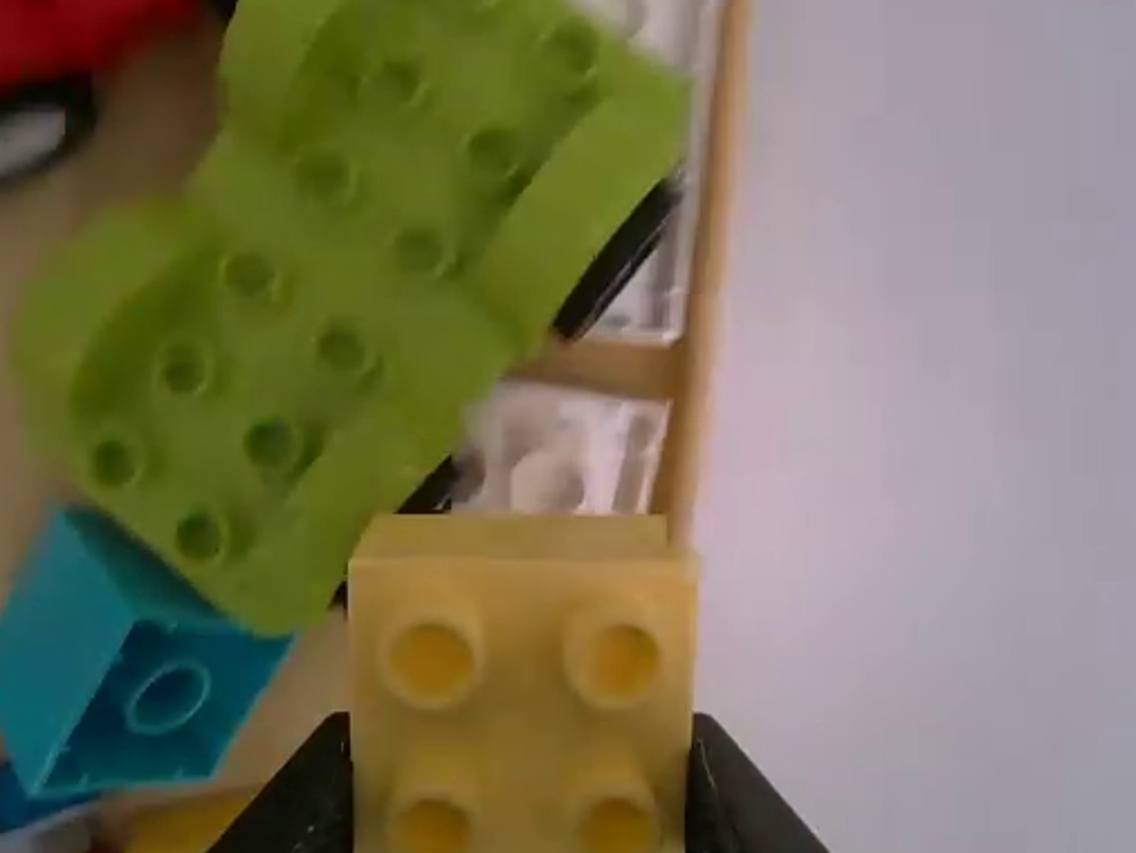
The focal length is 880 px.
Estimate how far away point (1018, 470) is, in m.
0.161
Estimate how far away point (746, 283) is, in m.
0.151
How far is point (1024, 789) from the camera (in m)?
0.173
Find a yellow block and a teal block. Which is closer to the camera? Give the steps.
Yellow block: at (526, 728), depth: about 8.5 cm
Teal block: at (131, 674), depth: about 13.1 cm
Compare the depths: 8.5 < 13.1
Closer: yellow block
